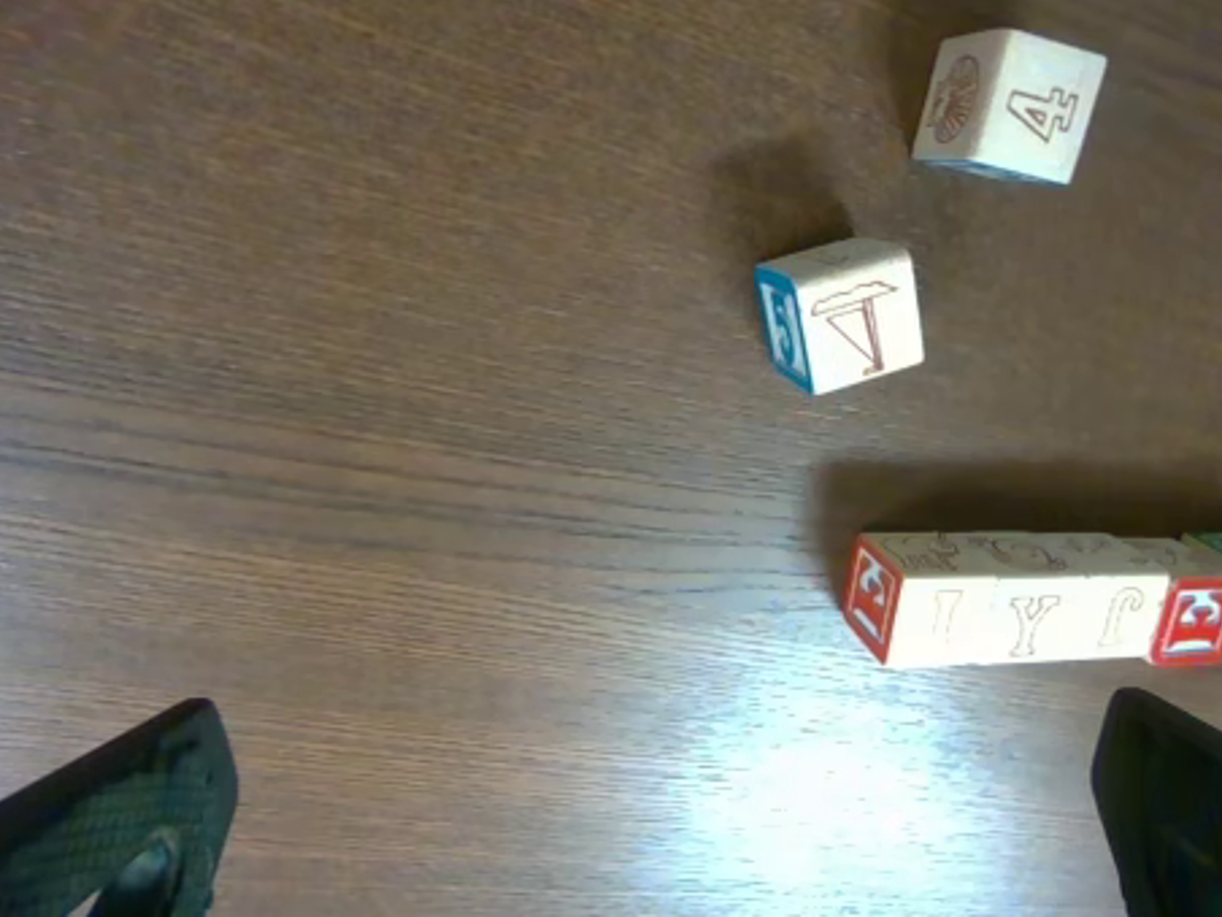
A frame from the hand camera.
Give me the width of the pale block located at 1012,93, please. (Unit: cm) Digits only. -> 4.0
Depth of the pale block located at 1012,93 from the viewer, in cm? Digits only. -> 20.5
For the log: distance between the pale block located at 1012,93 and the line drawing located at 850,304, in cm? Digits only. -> 6.2
